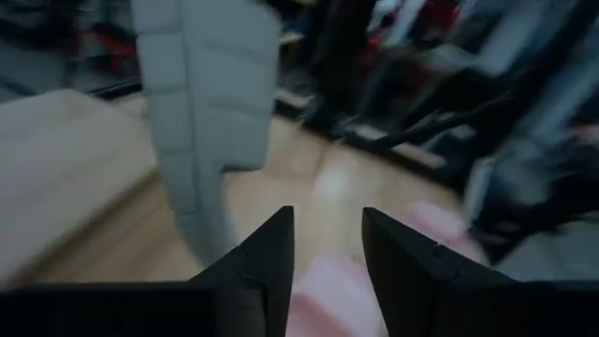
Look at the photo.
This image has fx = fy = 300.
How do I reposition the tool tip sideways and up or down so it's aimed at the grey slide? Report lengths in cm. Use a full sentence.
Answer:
Centering the claw on the grey slide means moving it 5.0 cm to the left and 6.5 cm up.
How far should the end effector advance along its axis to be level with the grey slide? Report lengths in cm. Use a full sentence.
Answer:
The remaining forward travel before the fingers are even with the grey slide is 4.4 cm.
